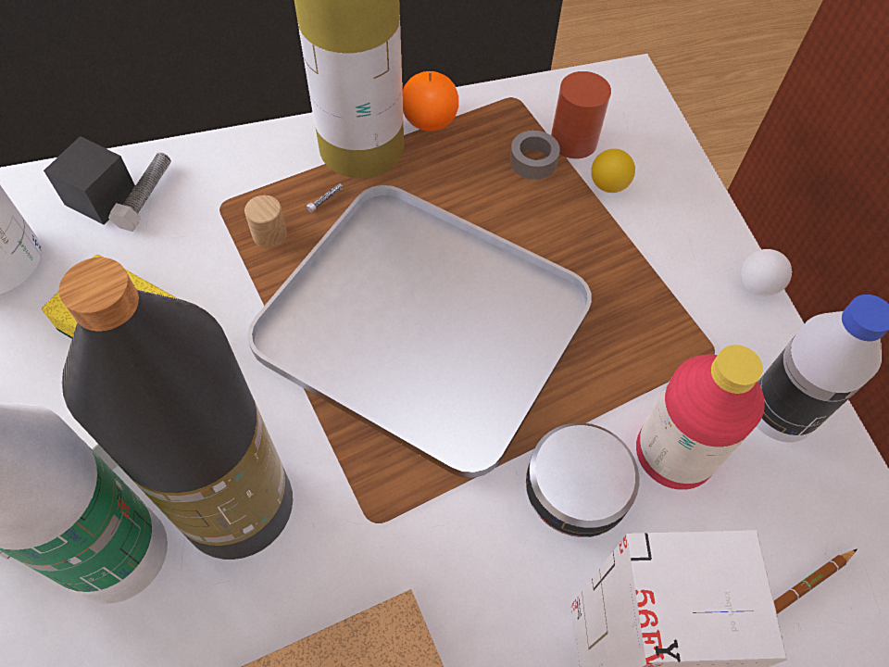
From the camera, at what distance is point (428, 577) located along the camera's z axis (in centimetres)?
59.6

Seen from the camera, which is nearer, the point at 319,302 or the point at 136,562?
the point at 136,562

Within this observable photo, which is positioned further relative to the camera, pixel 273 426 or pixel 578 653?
pixel 273 426

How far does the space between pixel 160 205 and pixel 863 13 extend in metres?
0.775

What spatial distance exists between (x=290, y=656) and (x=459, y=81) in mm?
914

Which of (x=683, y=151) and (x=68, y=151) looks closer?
(x=68, y=151)

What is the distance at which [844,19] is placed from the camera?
88.9 centimetres

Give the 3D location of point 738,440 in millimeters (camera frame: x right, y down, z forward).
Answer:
(207, 75, 552)

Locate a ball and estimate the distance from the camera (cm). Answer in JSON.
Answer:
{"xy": [766, 272], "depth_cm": 69.9}

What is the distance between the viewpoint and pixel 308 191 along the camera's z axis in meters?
0.781

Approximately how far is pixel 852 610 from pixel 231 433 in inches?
18.72

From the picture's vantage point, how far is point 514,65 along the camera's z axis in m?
1.212

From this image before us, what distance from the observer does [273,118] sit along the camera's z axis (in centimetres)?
117.4

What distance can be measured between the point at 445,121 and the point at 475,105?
0.066 m

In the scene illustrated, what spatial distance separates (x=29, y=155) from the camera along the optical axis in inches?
43.81

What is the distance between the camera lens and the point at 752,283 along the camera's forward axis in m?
0.709

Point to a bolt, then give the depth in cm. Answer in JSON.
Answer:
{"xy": [140, 194], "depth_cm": 75.4}

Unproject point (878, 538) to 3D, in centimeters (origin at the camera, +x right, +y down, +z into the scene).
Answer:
(34.1, 16.1, 61.8)

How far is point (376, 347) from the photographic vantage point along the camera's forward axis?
69.0 cm
